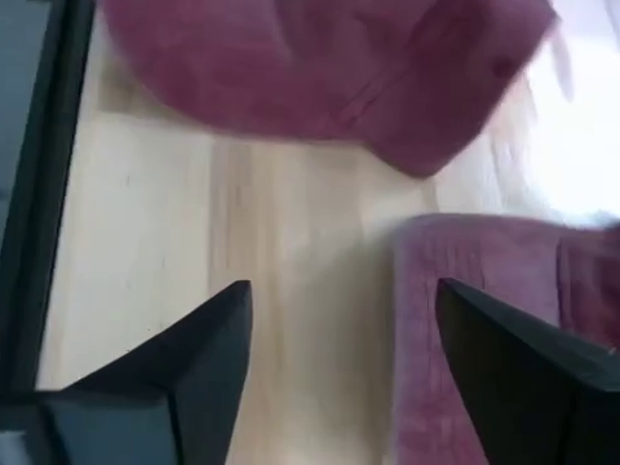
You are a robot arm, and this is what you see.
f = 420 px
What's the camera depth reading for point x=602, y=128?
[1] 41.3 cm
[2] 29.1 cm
2
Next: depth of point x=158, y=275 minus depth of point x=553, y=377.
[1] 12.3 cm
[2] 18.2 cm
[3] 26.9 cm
1
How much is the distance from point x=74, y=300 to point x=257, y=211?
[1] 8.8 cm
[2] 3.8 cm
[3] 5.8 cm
1
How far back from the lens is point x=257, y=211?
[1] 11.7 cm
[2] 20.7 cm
2
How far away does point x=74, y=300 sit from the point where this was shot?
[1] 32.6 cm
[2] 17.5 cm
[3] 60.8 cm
2
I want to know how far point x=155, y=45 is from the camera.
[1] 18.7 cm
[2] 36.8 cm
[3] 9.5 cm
1
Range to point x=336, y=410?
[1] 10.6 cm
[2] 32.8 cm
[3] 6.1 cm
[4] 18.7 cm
4
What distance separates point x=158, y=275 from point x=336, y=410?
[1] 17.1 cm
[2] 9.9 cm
2
